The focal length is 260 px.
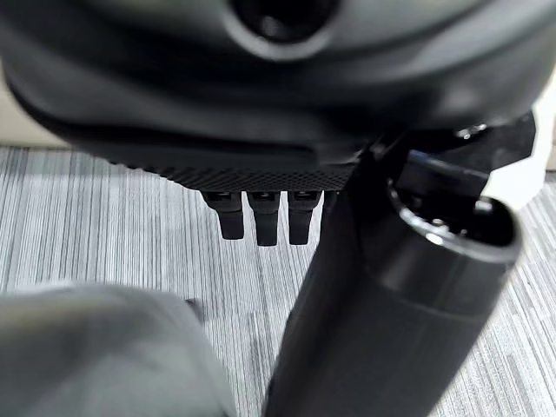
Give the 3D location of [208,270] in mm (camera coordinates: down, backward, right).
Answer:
(118, -599, -188)

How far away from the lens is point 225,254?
0.619 metres

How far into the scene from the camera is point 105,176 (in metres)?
0.602

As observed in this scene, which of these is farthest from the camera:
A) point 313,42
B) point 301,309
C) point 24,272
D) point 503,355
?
point 503,355

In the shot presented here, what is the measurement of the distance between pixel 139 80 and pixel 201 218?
605mm

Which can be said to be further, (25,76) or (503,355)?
(503,355)

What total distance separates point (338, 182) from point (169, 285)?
0.576 meters

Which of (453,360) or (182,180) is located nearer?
(453,360)

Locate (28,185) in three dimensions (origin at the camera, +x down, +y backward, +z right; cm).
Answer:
(-7.1, -55.9, -56.0)

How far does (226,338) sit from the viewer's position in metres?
0.552

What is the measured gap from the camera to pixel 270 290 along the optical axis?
2.000 ft

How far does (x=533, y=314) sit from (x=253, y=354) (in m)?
0.769

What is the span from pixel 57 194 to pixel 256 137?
710 millimetres

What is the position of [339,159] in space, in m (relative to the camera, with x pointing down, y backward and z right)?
(-0.016, -0.069, 0.013)

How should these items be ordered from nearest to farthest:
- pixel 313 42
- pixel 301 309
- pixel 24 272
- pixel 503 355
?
pixel 313 42, pixel 301 309, pixel 24 272, pixel 503 355

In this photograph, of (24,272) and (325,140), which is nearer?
(325,140)

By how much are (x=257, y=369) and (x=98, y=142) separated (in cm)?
57.8

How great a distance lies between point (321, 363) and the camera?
0.073m

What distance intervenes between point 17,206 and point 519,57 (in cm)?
78.5

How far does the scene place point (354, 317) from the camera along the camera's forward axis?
64 mm

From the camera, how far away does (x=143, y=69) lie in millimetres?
48

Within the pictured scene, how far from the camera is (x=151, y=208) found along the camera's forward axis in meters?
0.608

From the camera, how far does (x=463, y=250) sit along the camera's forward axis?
0.164 feet
